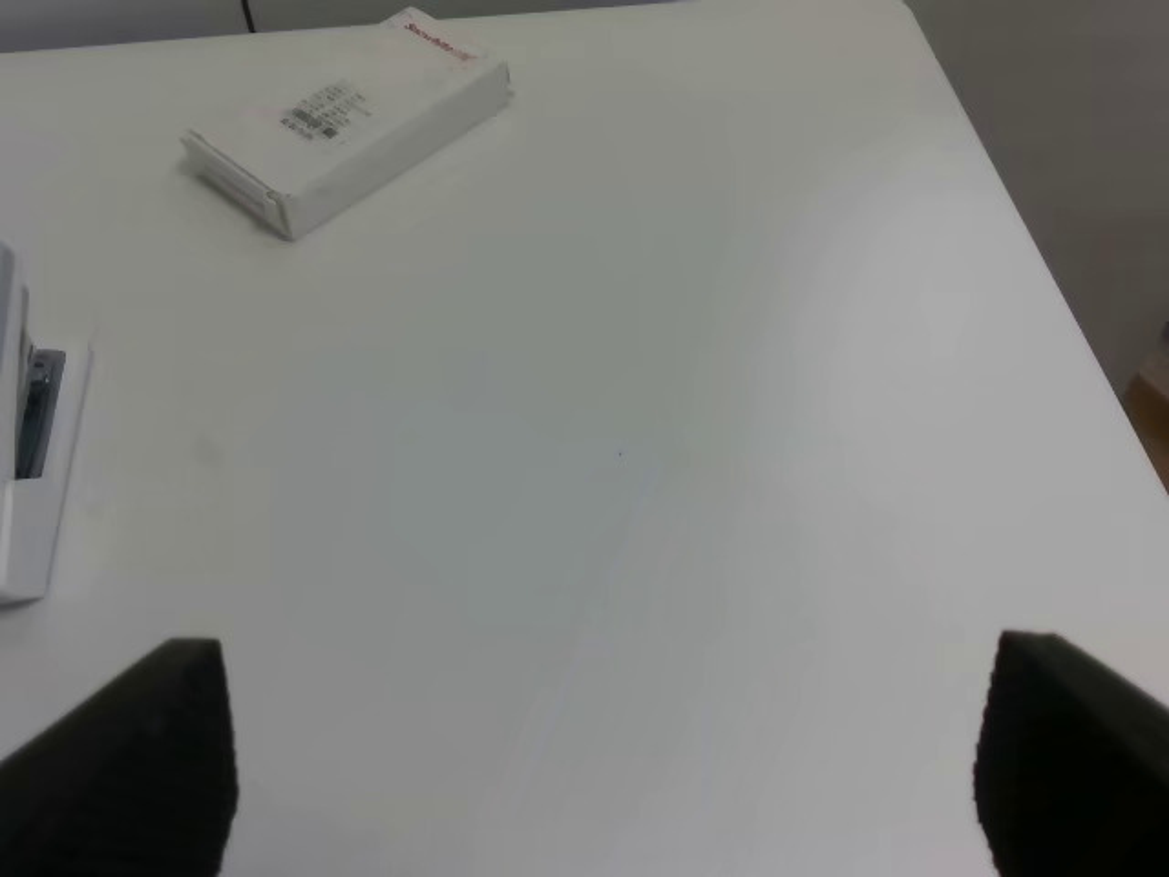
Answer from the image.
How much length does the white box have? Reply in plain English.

I'd say 5.8 inches.

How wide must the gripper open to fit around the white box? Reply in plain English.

2.8 inches wide.

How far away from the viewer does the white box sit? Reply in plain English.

Its depth is about 21.6 inches.

